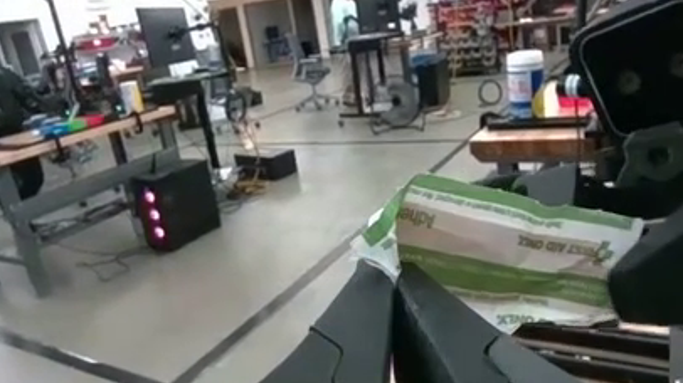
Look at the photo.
Input: Estimate how far from the lens the green-and-white strip at column 512, row 249 is. (Unit: m)
Output: 0.12 metres
Input: If I'm looking through this camera, how far away is the point at column 224, row 281, in m?
Output: 2.95 metres
Input: What's the range from the camera to the point at column 483, row 36, in m?
Output: 5.55 metres
Input: Along the viewing direction, how far away is the point at column 263, row 267, in m?
Output: 3.01 metres
